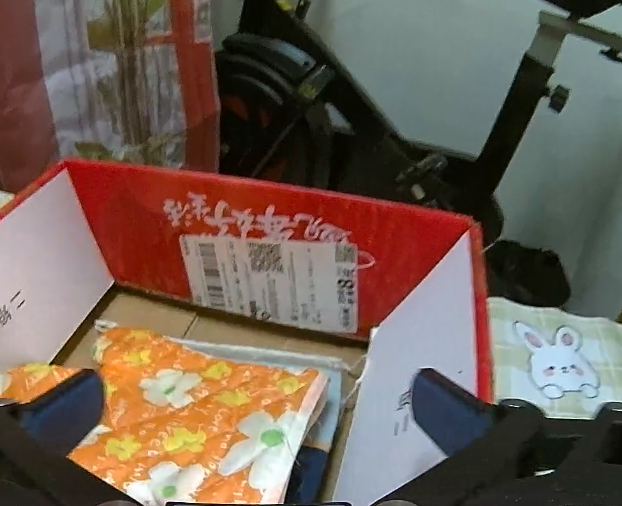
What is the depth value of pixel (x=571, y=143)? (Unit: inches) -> 40.1 inches
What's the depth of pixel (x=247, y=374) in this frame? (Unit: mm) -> 277 millimeters
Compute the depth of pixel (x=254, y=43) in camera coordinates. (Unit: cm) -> 96.1 centimeters
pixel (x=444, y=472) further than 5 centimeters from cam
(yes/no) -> yes
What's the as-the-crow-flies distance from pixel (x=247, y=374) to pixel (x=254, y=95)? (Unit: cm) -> 86.4 centimeters
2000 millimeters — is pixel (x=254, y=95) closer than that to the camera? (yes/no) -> yes
